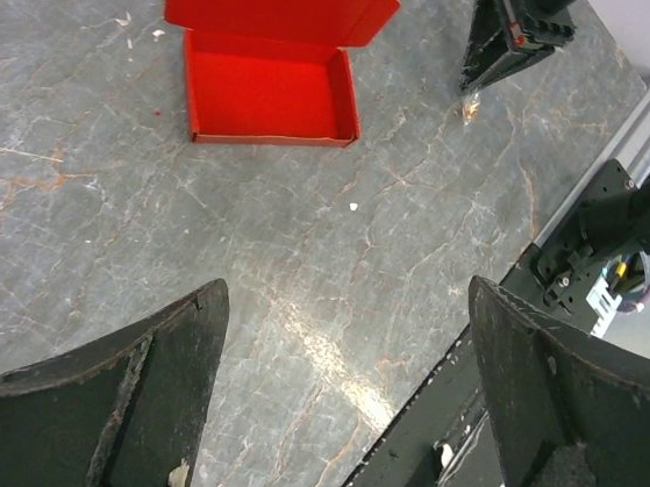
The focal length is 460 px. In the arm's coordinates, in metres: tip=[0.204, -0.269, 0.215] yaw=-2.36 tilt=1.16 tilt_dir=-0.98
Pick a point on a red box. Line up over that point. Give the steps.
Red box: at (268, 18)
Going straight down, the gripper lands at: (239, 323)
Error right in the picture ≈ -0.002 m
Error up in the picture ≈ 0.214 m
Picture right, in the arm's axes = (cos(yaw), sin(yaw)) = (cos(-2.36), sin(-2.36)) = (-0.710, -0.704)
Picture up, in the arm's axes = (-sin(yaw), cos(yaw)) = (0.704, -0.710)
Move = error right × picture right + error up × picture up = -0.002 × (-0.710, -0.704) + 0.214 × (0.704, -0.710) = (0.152, -0.151) m
New position = tip + move = (0.204, -0.269) + (0.152, -0.151) = (0.356, -0.420) m
Length of the move = √(0.152² + (-0.151)²) = 0.214 m
Lined up to begin with (within 0.02 m)? 0.214 ≥ 0.02, so no
